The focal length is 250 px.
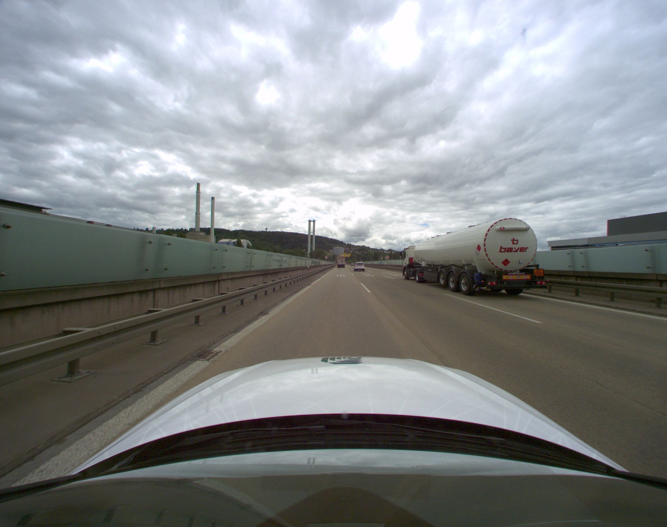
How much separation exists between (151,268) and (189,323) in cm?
149

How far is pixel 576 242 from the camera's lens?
64.5 m

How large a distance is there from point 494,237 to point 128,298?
11517 millimetres

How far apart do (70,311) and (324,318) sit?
4.91m

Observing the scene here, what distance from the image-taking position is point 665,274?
327 inches

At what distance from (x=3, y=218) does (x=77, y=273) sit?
3.86 ft

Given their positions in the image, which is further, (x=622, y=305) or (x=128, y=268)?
(x=622, y=305)

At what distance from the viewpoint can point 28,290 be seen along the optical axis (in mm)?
3312

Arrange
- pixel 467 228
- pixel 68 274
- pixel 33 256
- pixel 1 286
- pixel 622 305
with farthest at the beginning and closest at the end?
1. pixel 467 228
2. pixel 622 305
3. pixel 68 274
4. pixel 33 256
5. pixel 1 286

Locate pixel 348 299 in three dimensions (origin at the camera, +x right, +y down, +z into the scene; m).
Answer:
(0.41, 1.56, 10.48)

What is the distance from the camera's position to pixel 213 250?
322 inches

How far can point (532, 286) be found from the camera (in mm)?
10531

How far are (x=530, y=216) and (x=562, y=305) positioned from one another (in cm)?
348

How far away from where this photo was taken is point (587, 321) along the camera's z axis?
6.30 metres

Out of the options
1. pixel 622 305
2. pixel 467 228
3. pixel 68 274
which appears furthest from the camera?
pixel 467 228

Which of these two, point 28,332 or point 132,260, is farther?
point 132,260

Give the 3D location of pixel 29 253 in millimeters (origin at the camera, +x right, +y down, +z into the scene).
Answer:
(-4241, -118, 3428)

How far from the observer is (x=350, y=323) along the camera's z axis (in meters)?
6.36

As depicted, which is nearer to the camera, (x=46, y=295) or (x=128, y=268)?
(x=46, y=295)

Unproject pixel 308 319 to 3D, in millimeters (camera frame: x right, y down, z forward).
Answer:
(-807, 1536, 6772)

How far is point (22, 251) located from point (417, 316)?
25.1 feet

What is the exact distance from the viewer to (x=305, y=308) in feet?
27.4

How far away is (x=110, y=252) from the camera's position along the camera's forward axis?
4648 millimetres
